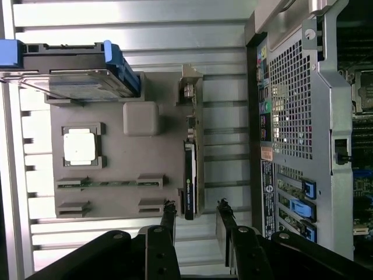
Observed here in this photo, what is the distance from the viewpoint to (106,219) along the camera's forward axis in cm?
34.1

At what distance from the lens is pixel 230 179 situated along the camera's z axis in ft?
1.131

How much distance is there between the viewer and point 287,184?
0.897ft

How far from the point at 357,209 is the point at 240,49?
0.960ft

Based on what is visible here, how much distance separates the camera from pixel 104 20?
0.331 metres

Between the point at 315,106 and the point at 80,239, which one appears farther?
the point at 80,239

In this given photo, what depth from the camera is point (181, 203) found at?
0.290 meters

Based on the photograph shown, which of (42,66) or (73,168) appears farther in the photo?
(73,168)

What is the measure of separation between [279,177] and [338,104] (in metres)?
0.152

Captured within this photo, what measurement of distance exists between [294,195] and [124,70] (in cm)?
21.9

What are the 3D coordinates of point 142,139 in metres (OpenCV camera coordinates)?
(-0.064, -0.005, 0.332)

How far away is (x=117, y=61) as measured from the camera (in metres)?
0.180

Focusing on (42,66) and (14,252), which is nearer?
(42,66)

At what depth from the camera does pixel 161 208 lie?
1.031ft

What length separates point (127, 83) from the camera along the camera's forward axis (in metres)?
0.240

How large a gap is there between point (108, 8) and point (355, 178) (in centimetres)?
43.6

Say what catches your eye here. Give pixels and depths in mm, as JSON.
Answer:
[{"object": "gpu", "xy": [190, 169], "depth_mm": 260}]

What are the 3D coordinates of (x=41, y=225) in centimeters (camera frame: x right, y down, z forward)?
(-21.6, 12.4, 34.0)
